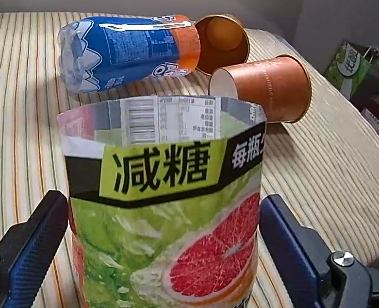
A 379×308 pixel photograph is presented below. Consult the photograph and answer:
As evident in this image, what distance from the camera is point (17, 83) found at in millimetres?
230

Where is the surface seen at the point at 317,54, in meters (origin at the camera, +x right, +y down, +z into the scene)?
(0.335, -0.246, 0.689)

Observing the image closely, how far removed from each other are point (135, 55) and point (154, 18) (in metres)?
0.05

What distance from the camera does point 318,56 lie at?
70.2 cm

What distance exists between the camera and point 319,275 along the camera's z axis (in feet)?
0.25

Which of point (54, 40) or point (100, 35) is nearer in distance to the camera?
point (100, 35)

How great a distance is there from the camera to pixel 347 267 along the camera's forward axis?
2.98 inches

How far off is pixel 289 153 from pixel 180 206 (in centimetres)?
23.5

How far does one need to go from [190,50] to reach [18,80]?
0.16 metres

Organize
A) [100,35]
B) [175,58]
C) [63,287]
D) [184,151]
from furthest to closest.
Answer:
[175,58], [100,35], [63,287], [184,151]

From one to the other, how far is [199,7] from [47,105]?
0.34 meters

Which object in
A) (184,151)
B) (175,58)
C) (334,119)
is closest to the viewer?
(184,151)

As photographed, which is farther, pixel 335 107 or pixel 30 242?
pixel 335 107

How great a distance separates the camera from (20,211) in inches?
6.35

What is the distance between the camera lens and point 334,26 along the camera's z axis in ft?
2.09

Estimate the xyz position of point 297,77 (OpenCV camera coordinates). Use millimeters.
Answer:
(104, -70, 266)

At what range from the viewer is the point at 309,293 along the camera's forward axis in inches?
3.03

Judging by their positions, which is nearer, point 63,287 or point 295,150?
point 63,287

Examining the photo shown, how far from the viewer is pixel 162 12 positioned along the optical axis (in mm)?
439

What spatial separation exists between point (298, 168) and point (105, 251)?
0.765ft

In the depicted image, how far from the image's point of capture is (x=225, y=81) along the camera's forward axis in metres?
0.26

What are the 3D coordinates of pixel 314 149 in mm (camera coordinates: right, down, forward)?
(136, -2, 307)

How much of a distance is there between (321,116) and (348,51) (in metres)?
0.47
